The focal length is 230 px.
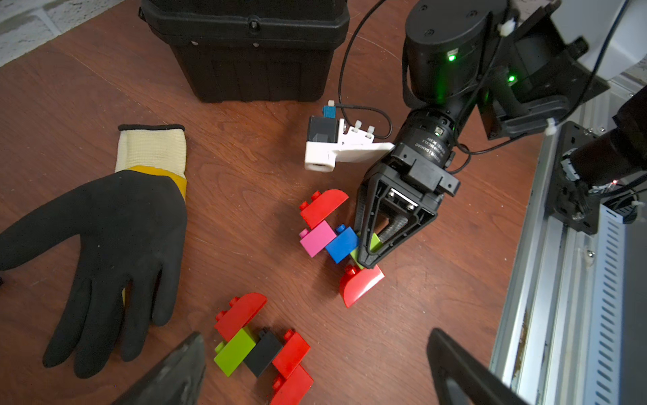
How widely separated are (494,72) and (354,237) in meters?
0.183

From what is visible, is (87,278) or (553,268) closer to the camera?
(87,278)

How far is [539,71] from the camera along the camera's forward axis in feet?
0.634

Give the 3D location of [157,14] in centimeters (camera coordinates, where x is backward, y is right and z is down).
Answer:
(-21.4, -15.2, -17.1)

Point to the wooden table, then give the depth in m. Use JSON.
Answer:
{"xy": [245, 168], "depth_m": 0.298}

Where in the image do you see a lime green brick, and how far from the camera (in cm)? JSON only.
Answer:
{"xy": [376, 241], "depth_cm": 21.9}

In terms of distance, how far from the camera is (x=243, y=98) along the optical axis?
12.77 inches

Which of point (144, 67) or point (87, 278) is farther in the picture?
point (144, 67)

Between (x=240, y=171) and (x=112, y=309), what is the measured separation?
18.0 centimetres

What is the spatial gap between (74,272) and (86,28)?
13.95 inches

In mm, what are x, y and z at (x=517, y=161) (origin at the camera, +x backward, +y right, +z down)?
(-365, 321, -70)

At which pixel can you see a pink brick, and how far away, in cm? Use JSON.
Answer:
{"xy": [316, 238], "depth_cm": 22.1}

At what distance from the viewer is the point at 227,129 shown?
1.034ft

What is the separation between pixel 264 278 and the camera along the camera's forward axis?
25.4 cm

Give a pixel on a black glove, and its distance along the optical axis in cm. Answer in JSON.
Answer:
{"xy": [116, 245], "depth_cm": 23.2}

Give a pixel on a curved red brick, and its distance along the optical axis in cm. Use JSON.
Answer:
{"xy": [322, 207], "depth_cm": 22.6}

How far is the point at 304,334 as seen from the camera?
241 millimetres

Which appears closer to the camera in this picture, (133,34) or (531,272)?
(531,272)

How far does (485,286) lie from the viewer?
0.932ft

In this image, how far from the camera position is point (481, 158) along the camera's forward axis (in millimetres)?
357

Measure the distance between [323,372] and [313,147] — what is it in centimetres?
21.4

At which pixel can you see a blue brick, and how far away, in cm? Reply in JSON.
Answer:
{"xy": [342, 244], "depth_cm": 21.9}

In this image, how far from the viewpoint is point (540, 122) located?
208mm
